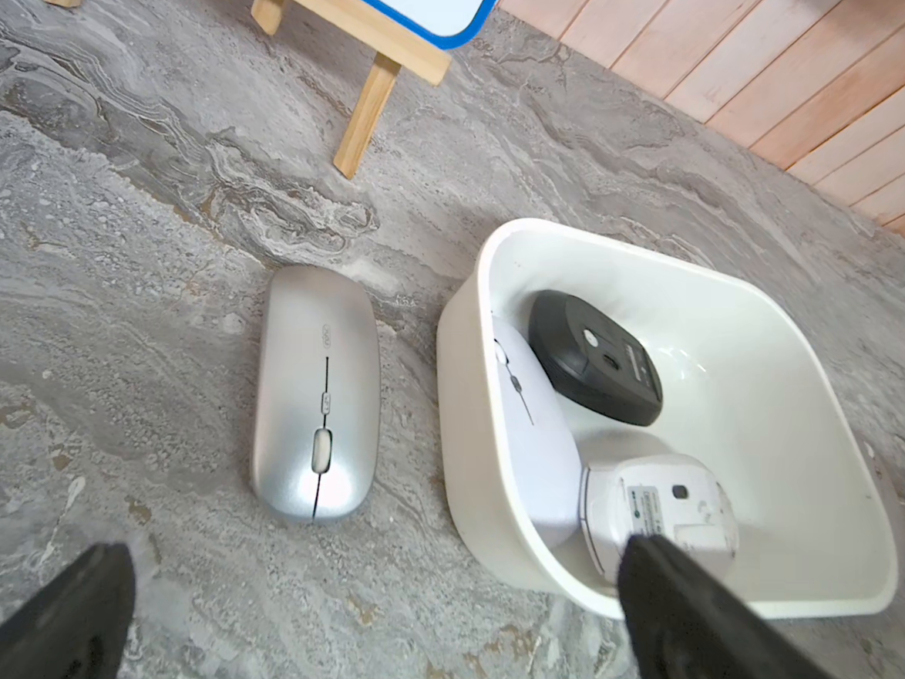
I'm about to grab the silver-grey mouse @ (315, 447). How wide is it in cm? Roughly is fine. Digits only. Answer: 5
Depth of the silver-grey mouse @ (315, 447) from the viewer in cm? Roughly is fine. Digits only. Answer: 21
distance from camera to the white mouse @ (541, 443) in cm? Roughly is fine. Digits only. Answer: 25
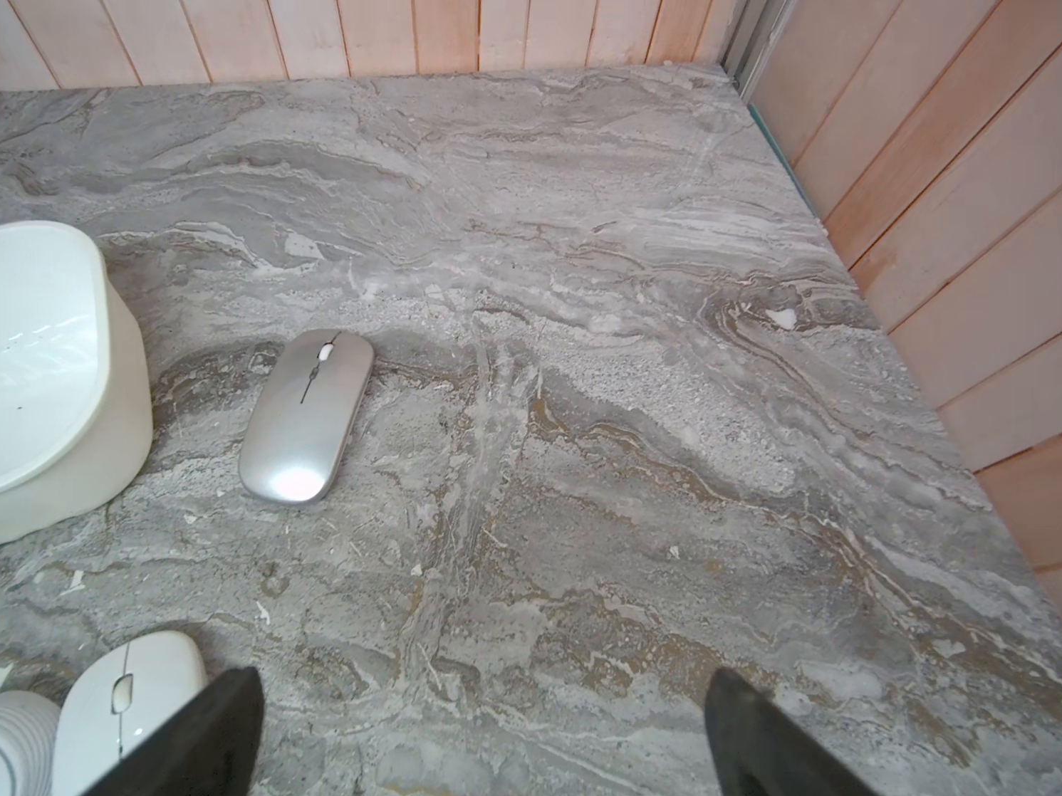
I'm about to grab the mouse @ (303, 416). How wide is it in cm? Roughly is fine. Digits only. Answer: 6
Depth of the mouse @ (303, 416) from the viewer in cm? Roughly is fine. Digits only. Answer: 28
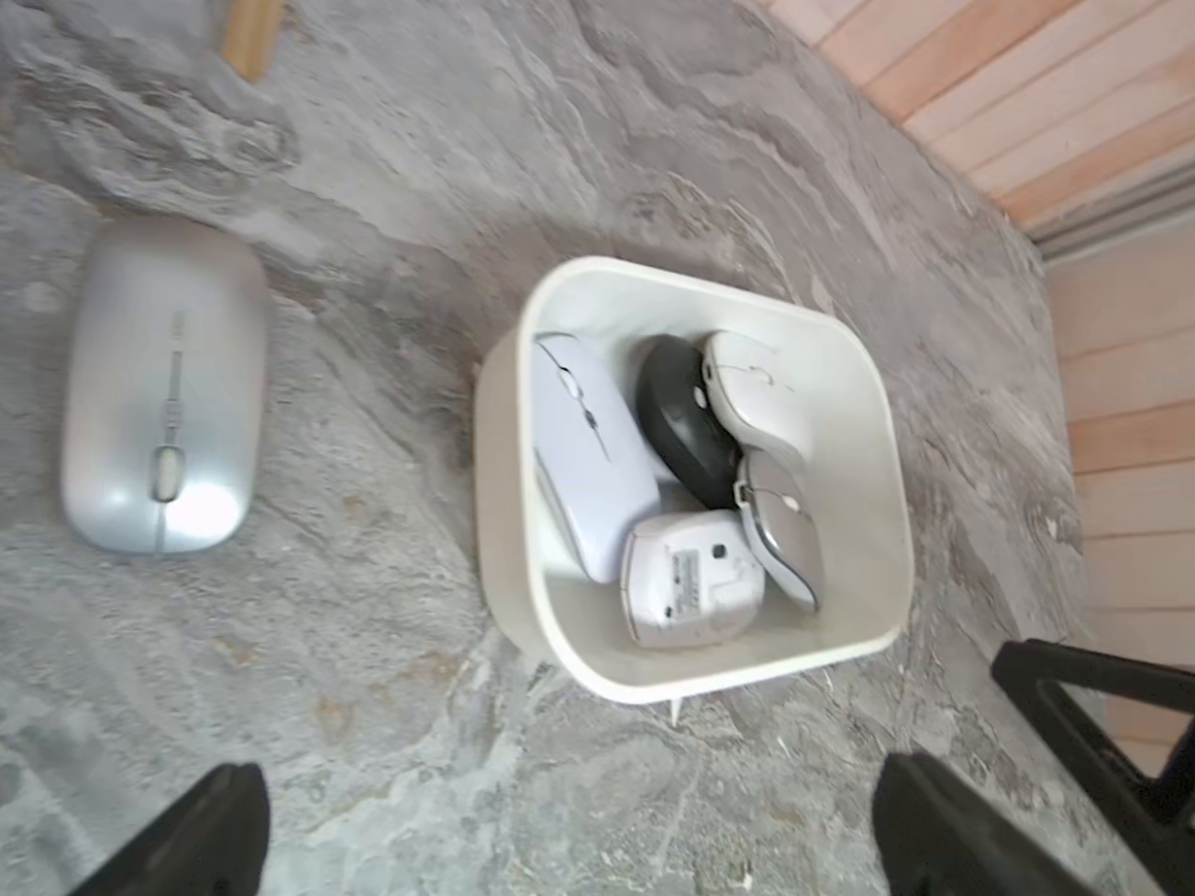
Depth of the white mouse @ (759, 411) from the viewer in cm? Roughly is fine. Digits only. Answer: 33
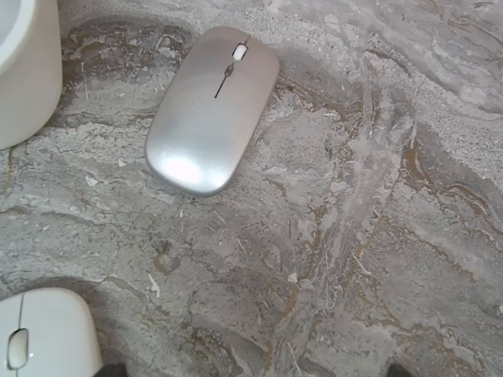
Depth of the mouse @ (205, 120) from the viewer in cm? Roughly is fine. Digits only. Answer: 19
